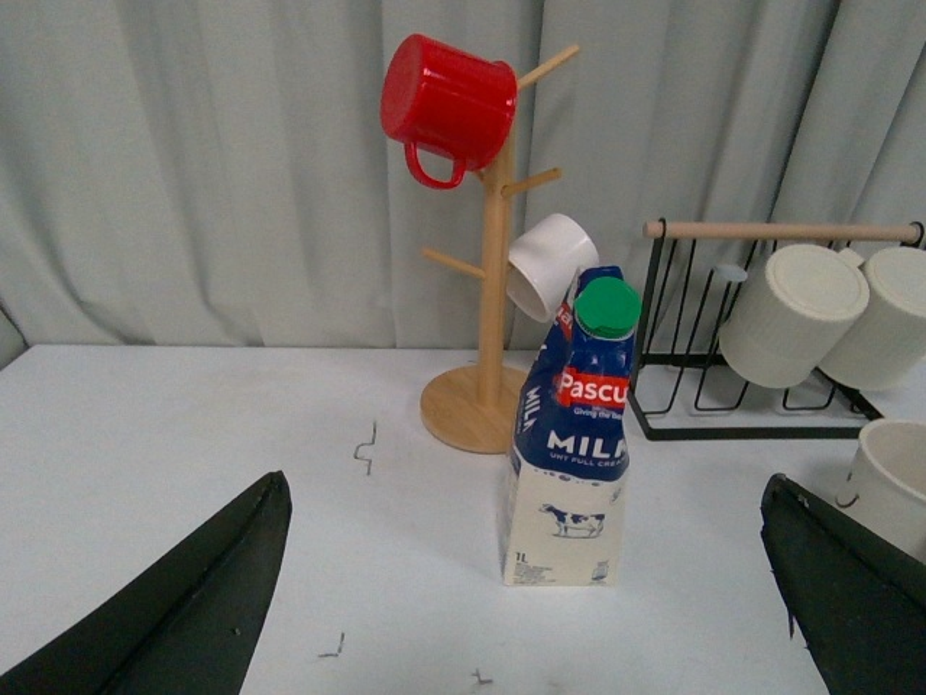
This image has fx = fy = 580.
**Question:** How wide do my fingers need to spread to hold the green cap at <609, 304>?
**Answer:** 3.1 centimeters

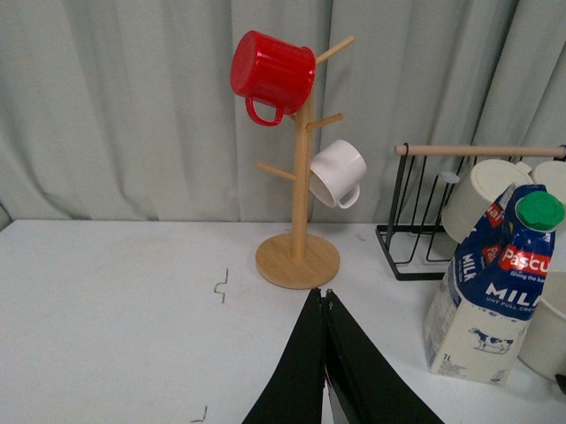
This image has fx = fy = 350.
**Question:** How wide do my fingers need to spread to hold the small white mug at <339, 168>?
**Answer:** 8.4 centimeters

